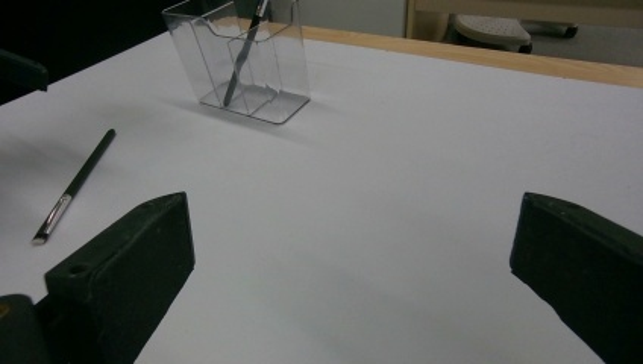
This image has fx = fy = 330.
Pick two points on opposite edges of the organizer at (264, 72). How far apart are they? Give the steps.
Real span ≈ 13.2 cm
Opposite edges: (182, 62), (305, 62)
Apparent span = 305 - 182 = 123 px
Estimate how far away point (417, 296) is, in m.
0.192
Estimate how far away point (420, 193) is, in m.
0.250
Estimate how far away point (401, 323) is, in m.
0.182
